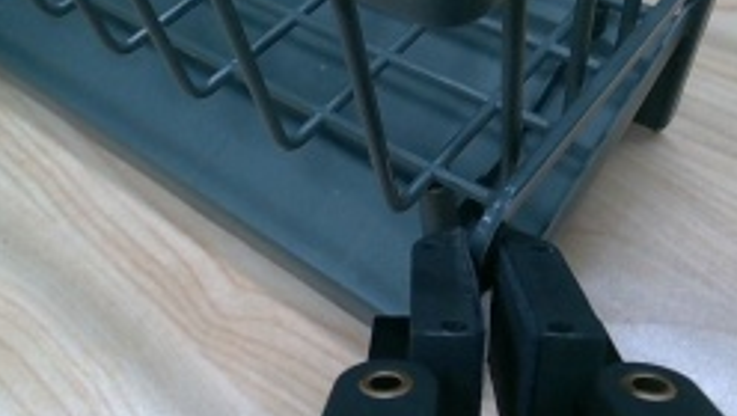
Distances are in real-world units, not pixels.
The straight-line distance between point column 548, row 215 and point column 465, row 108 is 0.046 meters.
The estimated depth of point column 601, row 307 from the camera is 0.149 meters.
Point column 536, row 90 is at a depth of 0.164 meters.
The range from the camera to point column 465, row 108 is 0.168 meters.
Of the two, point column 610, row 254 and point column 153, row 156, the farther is point column 153, row 156.
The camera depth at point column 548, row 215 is 0.132 meters.
